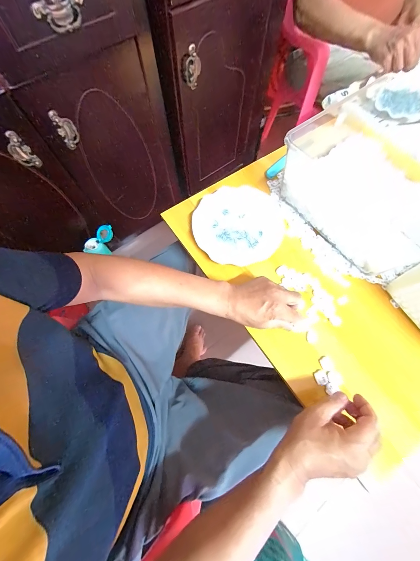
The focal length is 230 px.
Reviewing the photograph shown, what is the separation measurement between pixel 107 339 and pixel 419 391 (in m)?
0.558

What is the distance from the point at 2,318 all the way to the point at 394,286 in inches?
22.63

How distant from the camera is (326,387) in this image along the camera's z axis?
0.374 metres

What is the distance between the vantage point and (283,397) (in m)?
0.415

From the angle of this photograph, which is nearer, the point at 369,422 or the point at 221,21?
the point at 369,422

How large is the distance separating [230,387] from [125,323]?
0.261m

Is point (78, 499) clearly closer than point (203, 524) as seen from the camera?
Yes

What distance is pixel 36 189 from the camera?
64.8 cm

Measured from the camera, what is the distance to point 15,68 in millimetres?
428

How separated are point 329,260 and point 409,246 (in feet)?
0.761

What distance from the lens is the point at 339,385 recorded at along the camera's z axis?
0.370m

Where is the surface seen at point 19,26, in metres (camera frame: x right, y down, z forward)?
(-0.324, -0.432, 0.384)

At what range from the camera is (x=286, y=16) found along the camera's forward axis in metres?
0.636

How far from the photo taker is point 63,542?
0.192m

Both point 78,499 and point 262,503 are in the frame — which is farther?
point 262,503

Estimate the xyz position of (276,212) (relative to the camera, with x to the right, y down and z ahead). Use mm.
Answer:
(146, -150, 497)

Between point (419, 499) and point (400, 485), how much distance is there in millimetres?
105

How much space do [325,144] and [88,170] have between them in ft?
2.080

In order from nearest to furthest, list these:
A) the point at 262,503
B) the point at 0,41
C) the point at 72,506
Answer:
the point at 72,506 < the point at 262,503 < the point at 0,41

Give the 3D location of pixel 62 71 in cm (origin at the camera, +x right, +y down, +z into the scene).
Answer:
(-30.3, -42.8, 46.3)

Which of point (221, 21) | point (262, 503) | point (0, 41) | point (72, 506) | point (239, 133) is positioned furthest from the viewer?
point (239, 133)

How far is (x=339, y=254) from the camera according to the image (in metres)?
0.457

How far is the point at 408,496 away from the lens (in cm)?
126.0
